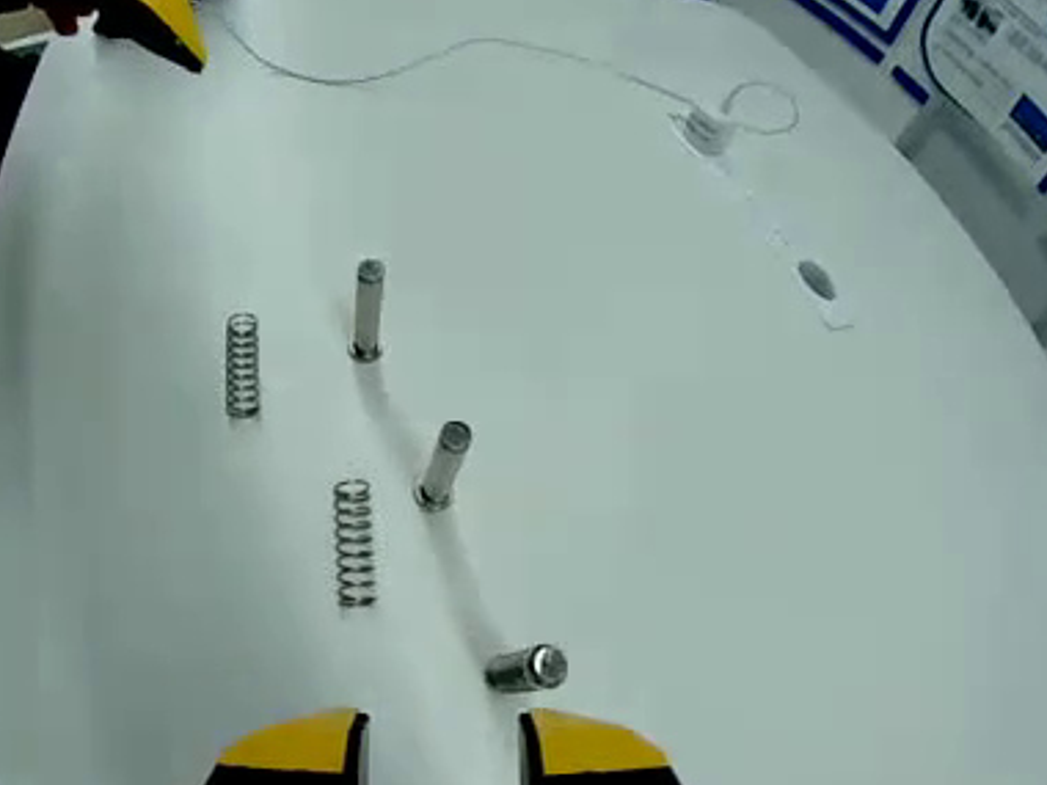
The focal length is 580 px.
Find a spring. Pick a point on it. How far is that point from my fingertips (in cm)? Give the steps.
Where the fingertips would meet: pixel (463, 706), depth ≈ 12.5 cm
Spring: pixel (354, 497), depth ≈ 24.4 cm
Ahead = object depth − fingertip depth = 24.4 − 12.5 = 11.9 cm
Right of the fingertips ≈ -4.3 cm
Down from the fingertips ≈ -3.8 cm
Total distance = √(ahead² + right² + down²) = √(11.9² + (-4.3)² + (-3.8)²) = 13.2 cm
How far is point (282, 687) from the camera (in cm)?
20.7
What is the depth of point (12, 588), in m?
0.199
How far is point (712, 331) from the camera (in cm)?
33.5
